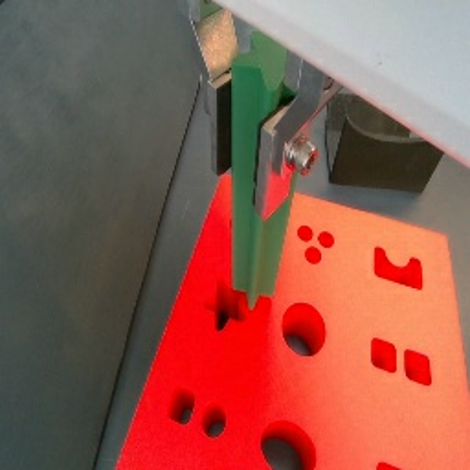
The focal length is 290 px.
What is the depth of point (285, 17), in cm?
7.9
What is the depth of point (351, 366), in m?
0.219
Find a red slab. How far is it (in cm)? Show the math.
Location: (371, 300)
Edges: (169, 324), (458, 324)
Size in the image = 458 - 169 = 289 px
Real size: about 23.6 cm
Depth = focal length * real size / size in the image = 290 * 23.6 / 289 = 23.7 cm
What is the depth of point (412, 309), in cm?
23.9
